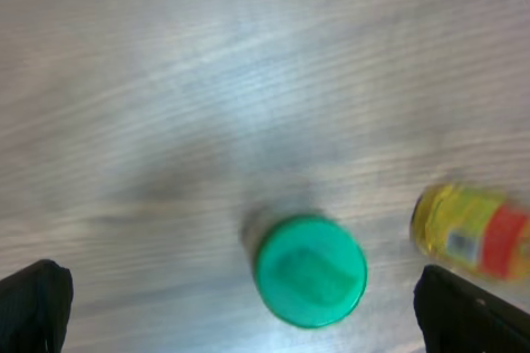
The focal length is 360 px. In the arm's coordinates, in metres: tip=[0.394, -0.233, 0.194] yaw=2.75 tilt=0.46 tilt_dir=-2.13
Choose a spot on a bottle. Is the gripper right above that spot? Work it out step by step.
Bottle: pixel (501, 240)
Spot straight below the gripper: (217, 194)
Offset right in the picture: about 0.172 m
Offset up in the picture: about -0.019 m
Picture right, in the arm's axes = (cos(yaw), sin(yaw)) = (cos(2.75), sin(2.75)) = (-0.924, 0.382)
Picture up, in the arm's axes = (-sin(yaw), cos(yaw)) = (-0.382, -0.924)
Move = offset right * picture right + offset up * picture up = 0.172 * (-0.924, 0.382) + (-0.019) * (-0.382, -0.924) = (-0.152, 0.083) m
Target = tip + move = (0.394, -0.233) + (-0.152, 0.083) = (0.242, -0.150) m
Distance to move = sqrt((-0.152)^2 + 0.083^2) = 0.173 m
Lined up (within 0.02 m)? 0.173 >= 0.02, so no
